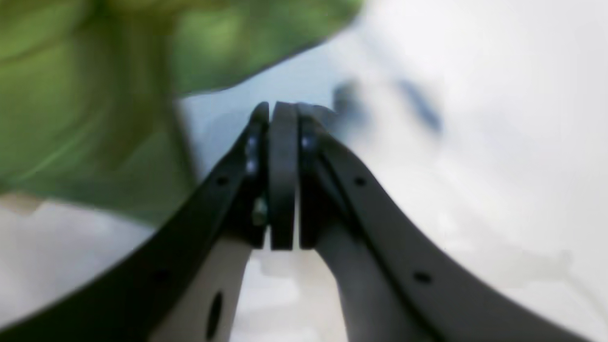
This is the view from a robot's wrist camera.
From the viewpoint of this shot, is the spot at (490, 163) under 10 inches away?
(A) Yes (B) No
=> A
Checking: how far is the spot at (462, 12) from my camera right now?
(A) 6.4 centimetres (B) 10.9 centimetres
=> B
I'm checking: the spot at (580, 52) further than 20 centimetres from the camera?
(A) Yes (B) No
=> B
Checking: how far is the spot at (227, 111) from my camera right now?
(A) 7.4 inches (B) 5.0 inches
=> B
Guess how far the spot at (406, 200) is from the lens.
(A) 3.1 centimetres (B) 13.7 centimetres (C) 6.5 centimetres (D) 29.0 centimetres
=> B
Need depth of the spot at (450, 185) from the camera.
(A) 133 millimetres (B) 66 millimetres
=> A
